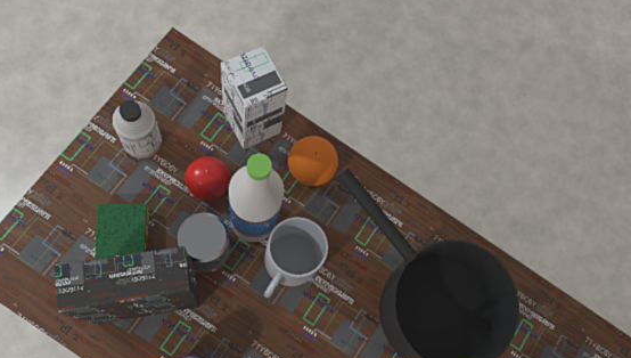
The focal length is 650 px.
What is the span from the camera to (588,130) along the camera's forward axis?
2.200m

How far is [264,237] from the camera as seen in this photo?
1.066 meters

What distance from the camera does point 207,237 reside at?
0.957 meters

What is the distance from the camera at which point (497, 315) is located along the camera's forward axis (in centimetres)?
104.7

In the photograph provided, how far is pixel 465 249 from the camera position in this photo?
3.367ft

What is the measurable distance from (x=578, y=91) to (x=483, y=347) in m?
1.483

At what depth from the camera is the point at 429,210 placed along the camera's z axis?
112.5 centimetres

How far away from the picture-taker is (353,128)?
210.0 centimetres

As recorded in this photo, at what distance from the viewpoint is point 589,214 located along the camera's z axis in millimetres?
2111

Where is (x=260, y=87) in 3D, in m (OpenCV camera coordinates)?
(-0.080, -0.133, 0.950)

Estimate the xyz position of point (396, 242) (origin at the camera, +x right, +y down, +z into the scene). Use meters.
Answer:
(0.124, 0.097, 0.978)

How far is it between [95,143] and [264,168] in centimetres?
42.2

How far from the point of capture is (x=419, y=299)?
1.074 m

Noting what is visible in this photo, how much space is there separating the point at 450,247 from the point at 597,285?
4.095 ft

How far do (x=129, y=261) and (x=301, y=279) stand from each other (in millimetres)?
278

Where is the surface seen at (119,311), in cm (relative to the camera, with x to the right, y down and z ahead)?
(-26.9, 18.2, 90.3)
